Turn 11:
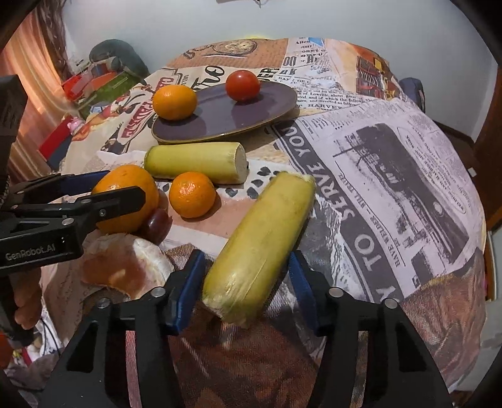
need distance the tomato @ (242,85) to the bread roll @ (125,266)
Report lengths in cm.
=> roughly 24.5 cm
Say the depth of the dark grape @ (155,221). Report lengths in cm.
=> roughly 14.1 cm
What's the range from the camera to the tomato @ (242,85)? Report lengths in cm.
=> roughly 22.1 cm
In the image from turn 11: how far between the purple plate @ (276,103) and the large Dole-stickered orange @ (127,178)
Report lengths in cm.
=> roughly 19.2 cm
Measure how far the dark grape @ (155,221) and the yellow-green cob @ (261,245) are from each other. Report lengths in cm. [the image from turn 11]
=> roughly 8.8 cm
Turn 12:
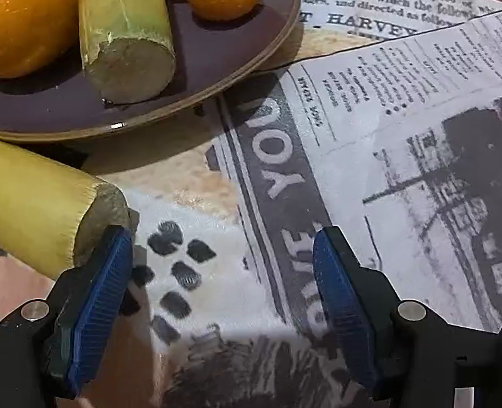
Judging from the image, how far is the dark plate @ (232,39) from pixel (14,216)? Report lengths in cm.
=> roughly 11.5 cm
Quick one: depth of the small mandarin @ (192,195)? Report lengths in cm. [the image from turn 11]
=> roughly 13.8 cm
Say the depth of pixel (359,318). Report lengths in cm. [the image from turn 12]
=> roughly 8.2 cm
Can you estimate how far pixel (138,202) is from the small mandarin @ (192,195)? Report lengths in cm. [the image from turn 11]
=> roughly 4.1 cm
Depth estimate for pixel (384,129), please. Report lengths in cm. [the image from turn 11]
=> roughly 17.6 cm
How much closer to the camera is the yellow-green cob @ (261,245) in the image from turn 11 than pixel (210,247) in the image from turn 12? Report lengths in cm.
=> 2.6 cm
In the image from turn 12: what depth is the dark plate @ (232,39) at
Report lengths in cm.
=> roughly 15.9 cm
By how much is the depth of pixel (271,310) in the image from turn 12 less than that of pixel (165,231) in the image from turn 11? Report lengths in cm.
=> 2.3 cm
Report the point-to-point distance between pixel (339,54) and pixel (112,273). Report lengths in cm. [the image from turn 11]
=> roughly 53.8 cm
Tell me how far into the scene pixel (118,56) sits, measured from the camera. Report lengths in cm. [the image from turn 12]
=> roughly 11.7 cm
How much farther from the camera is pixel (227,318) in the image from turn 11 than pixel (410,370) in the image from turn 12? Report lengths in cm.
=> 2.2 cm
